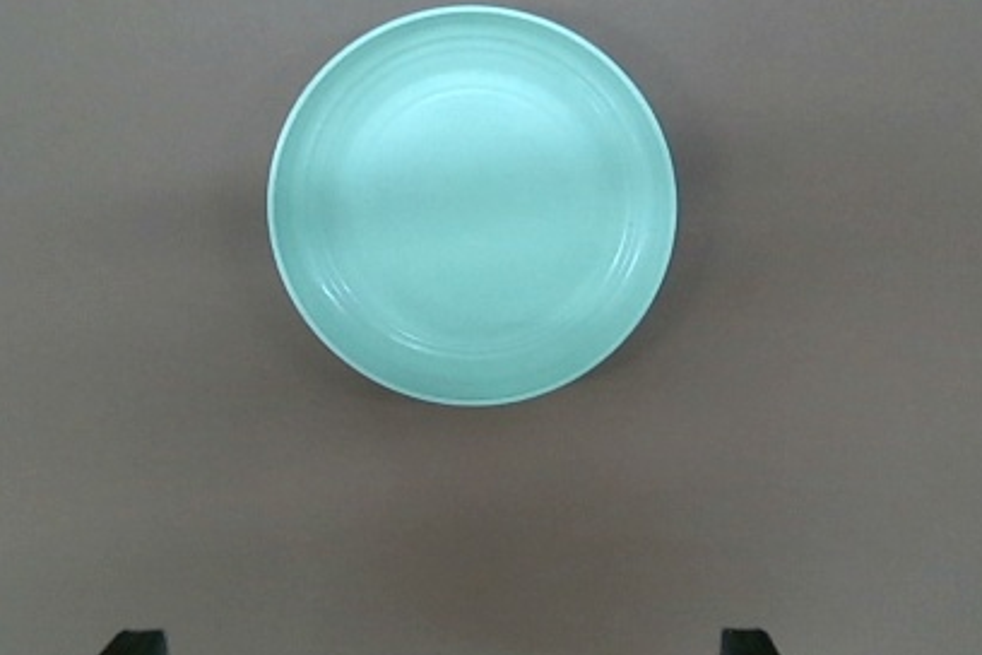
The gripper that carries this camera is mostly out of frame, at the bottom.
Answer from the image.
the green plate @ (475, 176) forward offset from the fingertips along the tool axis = 12.4 inches
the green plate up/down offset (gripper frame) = up 3.7 inches
